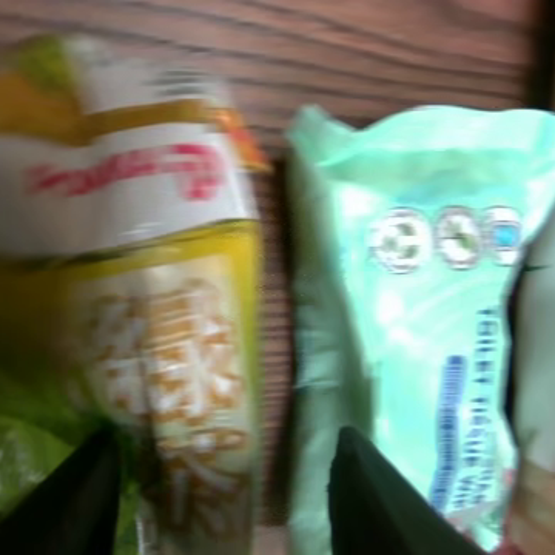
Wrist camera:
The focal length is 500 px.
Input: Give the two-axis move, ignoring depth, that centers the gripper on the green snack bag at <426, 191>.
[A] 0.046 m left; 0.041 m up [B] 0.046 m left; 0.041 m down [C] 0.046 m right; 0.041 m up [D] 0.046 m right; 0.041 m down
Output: [C] 0.046 m right; 0.041 m up
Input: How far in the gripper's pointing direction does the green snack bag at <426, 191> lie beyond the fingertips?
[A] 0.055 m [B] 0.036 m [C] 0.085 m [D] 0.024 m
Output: [B] 0.036 m
